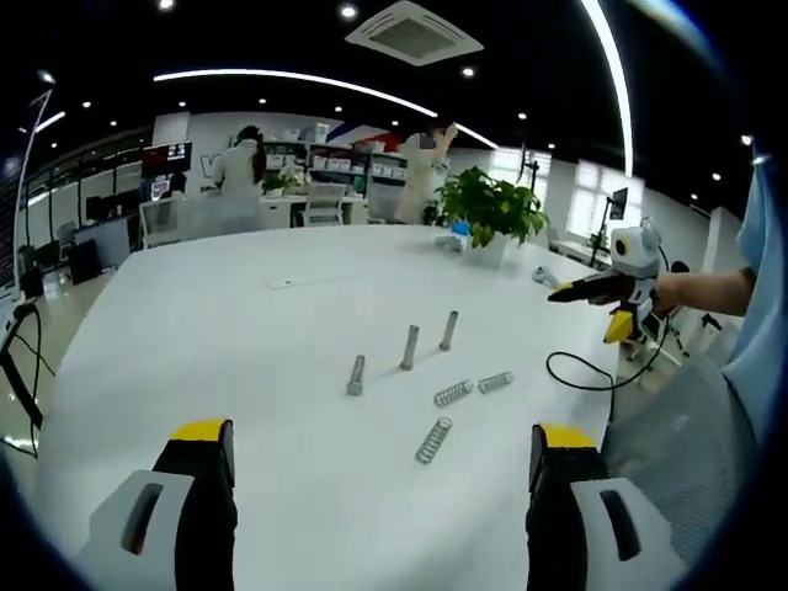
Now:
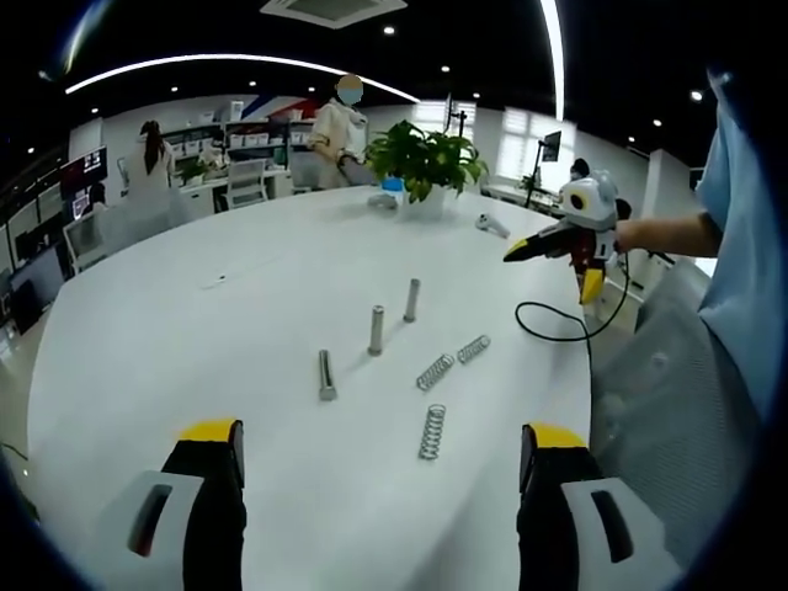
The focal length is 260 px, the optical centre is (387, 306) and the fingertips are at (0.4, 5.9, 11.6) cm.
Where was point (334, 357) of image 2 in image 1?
[368, 364]
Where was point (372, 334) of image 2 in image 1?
[406, 351]
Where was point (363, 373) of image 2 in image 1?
[391, 382]
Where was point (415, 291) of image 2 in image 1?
[453, 322]
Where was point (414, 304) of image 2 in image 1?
[450, 334]
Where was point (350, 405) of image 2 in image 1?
[372, 406]
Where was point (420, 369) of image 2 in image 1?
[440, 388]
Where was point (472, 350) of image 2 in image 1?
[494, 382]
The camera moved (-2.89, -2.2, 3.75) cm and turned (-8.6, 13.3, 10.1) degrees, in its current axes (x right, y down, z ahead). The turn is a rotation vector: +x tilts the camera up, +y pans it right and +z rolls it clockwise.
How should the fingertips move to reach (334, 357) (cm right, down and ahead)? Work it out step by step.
In image 1: (368, 364)
Lens distortion: small
With the camera's turn undone = (368, 364) rotated by (8.6, -13.3, -10.1) degrees = (314, 333)
Disparity in y = 333 - 357 = -24 px
Pixels from centre = 333 - 306 = 27 px
Depth = (focal length × move down - pixels from centre × move ahead) / disparity = (260 × (-2.2) - 27 × 3.75) / (-24) = (-572 - 101.25) / (-24) = -673.25 / (-24) = 28.1 cm
Right of the camera ≈ -5.9 cm
Down from the camera ≈ 5.7 cm
From the fingertips = (right, down, depth) - fingertips = (-5.9, 5.7, 28.1) - (0.4, 5.9, 11.6) = (-6.3, -0.2, 16.5) cm
Between the fingers? no
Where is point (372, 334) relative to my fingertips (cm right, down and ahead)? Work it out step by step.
In image 1: (406, 351)
Lens distortion: small
With the camera's turn undone = (406, 351) rotated by (8.6, -13.3, -10.1) degrees = (350, 313)
Disparity in x = 350 - 372 = -22 px
Pixels from centre = 350 - 387 = -37 px
Depth = (focal length × move right - pixels from centre × move ahead) / disparity = (260 × (-2.89) - (-37) × 3.75) / (-22) = (-751.4 - (-138.75)) / (-22) = -612.65 / (-22) = 27.8 cm
Right of the camera = (x - centre x) × depth / focal length = (372 - 387) × 27.8 / 260 = -1.6 cm
Down from the camera = (y - centre y) × depth / focal length = (334 - 306) × 27.8 / 260 = 3.0 cm
From the fingertips = (right, down, depth) - fingertips = (-1.6, 3.0, 27.8) - (0.4, 5.9, 11.6) = (-2.0, -2.9, 16.2) cm
Between the fingers? no
